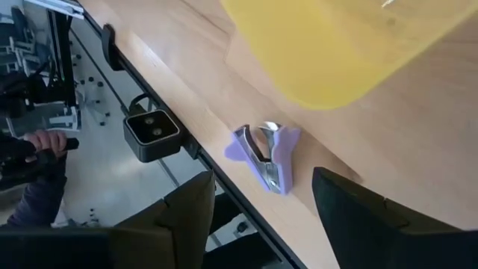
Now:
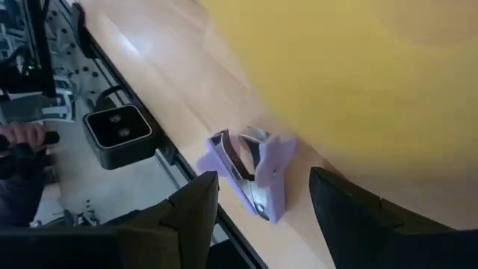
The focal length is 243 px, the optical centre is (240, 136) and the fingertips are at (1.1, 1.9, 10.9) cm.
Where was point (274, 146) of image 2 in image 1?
[284, 134]
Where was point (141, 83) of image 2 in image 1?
[167, 91]
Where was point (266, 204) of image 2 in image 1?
[278, 180]
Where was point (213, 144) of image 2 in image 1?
[237, 136]
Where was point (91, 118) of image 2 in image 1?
[130, 120]
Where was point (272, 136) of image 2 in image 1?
[283, 127]
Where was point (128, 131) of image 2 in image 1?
[160, 131]
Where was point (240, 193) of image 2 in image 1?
[257, 173]
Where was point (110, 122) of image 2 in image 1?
[145, 124]
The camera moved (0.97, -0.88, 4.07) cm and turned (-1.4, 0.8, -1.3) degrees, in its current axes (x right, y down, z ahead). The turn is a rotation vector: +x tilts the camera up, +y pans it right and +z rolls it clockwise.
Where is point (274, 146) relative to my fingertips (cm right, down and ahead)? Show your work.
In image 1: (284, 134)
Lens distortion: small
Without the rotation = (284, 134) rotated by (1.4, -0.8, 1.3) degrees = (281, 129)
Shift in y = 129 - 146 = -17 px
Pixels from centre = 129 - 136 = -7 px
Depth = (focal length * move down - pixels from centre * move ahead) / shift = (243 * (-0.88) - (-7) * 4.07) / (-17) = (-213.84 - (-28.49)) / (-17) = -185.35 / (-17) = 10.9 cm
Right of the camera = (x - centre x) * depth / focal length = (274 - 240) * 10.9 / 243 = 1.5 cm
Down from the camera = (y - centre y) * depth / focal length = (146 - 136) * 10.9 / 243 = 0.4 cm
Offset = (right, down, depth) - fingertips = (1.5, 0.4, 10.9) - (1.1, 1.9, 10.9) = (0.4, -1.5, 0.0) cm
Between the fingers? maybe
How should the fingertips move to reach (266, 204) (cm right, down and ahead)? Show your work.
In image 1: (278, 180)
Lens distortion: small
Without the rotation = (278, 180) rotated by (1.4, -0.8, 1.3) degrees = (273, 175)
Shift in y = 175 - 204 = -29 px
Pixels from centre = 175 - 136 = 39 px
Depth = (focal length * move down - pixels from centre * move ahead) / shift = (243 * (-0.88) - 39 * 4.07) / (-29) = (-213.84 - 158.73) / (-29) = -372.57 / (-29) = 12.8 cm
Right of the camera = (x - centre x) * depth / focal length = (266 - 240) * 12.8 / 243 = 1.4 cm
Down from the camera = (y - centre y) * depth / focal length = (204 - 136) * 12.8 / 243 = 3.6 cm
Offset = (right, down, depth) - fingertips = (1.4, 3.6, 12.8) - (1.1, 1.9, 10.9) = (0.3, 1.7, 1.9) cm
Between the fingers? no
